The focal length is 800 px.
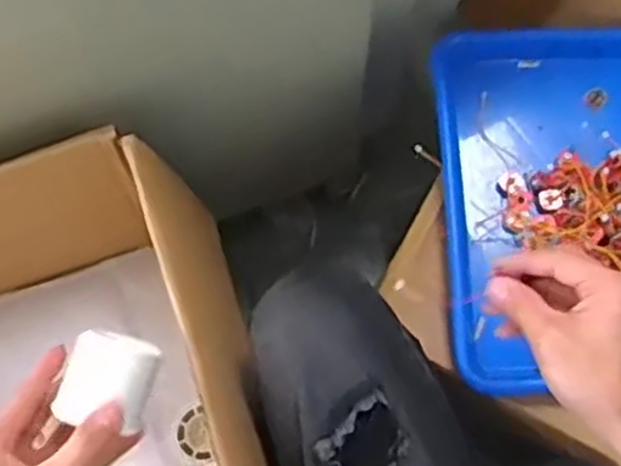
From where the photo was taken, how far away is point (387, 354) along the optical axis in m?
0.599

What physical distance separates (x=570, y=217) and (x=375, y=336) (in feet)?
0.720

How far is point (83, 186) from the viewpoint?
2.123 feet

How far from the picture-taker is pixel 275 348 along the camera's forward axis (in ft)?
1.939

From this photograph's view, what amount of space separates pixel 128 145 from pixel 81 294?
0.923 feet

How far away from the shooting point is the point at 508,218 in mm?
708

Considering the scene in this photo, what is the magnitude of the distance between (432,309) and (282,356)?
6.30 inches

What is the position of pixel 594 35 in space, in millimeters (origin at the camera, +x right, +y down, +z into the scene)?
(279, -193, 765)

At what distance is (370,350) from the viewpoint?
0.586m

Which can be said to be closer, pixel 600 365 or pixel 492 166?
pixel 600 365

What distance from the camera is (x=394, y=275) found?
71.9cm

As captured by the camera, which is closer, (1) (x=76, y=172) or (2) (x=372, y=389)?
(2) (x=372, y=389)

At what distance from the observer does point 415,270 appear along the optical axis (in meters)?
0.708

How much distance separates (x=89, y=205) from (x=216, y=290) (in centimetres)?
12.6

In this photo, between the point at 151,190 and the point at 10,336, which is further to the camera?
the point at 10,336

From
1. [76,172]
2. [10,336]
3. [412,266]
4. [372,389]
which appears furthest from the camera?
[10,336]

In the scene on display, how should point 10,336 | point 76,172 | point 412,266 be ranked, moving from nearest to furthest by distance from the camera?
1. point 76,172
2. point 412,266
3. point 10,336

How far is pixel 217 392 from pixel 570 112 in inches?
16.38

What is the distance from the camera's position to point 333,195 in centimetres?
106.2

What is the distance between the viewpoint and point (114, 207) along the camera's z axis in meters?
0.666

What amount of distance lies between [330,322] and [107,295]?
13.22 inches

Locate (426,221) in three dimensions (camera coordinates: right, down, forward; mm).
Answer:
(106, -11, 730)

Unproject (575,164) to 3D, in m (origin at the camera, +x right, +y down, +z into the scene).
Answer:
(0.237, -0.062, 0.706)
